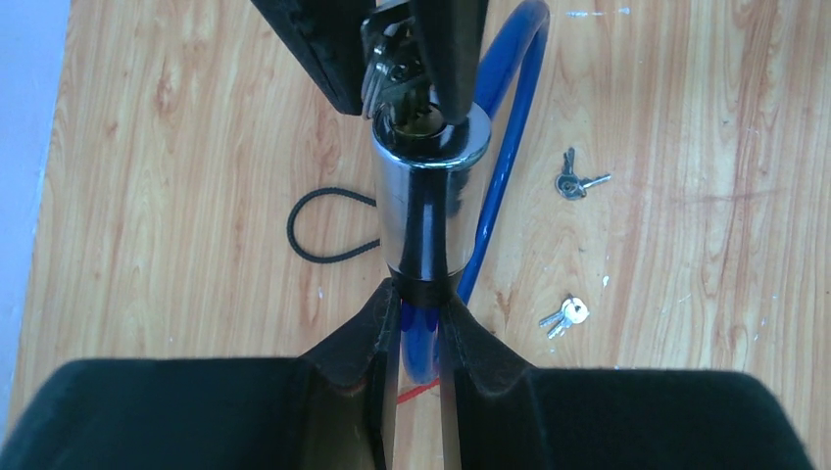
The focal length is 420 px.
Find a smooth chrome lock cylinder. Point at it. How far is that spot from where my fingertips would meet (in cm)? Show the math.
Where the fingertips would meet: at (420, 292), depth ~ 14.9 cm
Smooth chrome lock cylinder: at (431, 168), depth ~ 8.4 cm
Forward = object depth - fingertip depth = 8.4 - 14.9 = -6.5 cm
Right of the fingertips ~ 0.2 cm
Down from the fingertips ~ -3.3 cm
Straight-line distance = sqrt(forward**2 + right**2 + down**2) = sqrt((-6.5)**2 + 0.2**2 + (-3.3)**2) = 7.3 cm
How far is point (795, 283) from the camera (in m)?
0.257
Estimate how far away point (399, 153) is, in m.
0.084
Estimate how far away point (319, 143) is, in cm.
35.8
